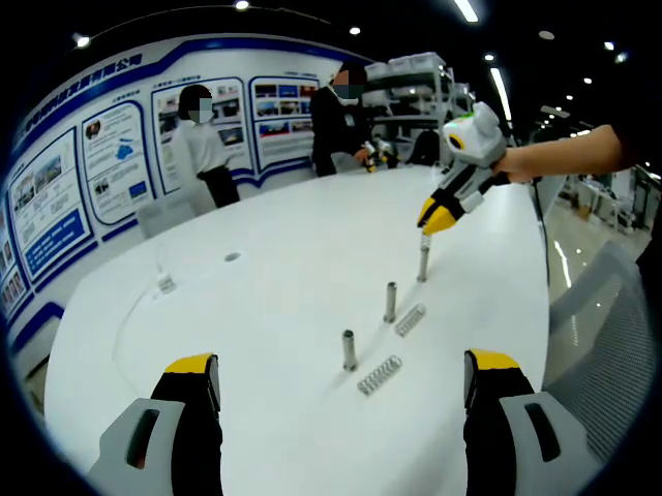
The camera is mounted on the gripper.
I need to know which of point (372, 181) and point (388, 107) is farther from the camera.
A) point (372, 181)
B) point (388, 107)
B) point (388, 107)
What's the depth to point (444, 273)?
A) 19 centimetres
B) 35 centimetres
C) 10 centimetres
B) 35 centimetres
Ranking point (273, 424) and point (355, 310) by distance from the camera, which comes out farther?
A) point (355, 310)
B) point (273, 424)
A) point (355, 310)
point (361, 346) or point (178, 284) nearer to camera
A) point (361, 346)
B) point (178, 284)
A) point (361, 346)
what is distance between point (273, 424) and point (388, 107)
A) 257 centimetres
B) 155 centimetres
A) 257 centimetres
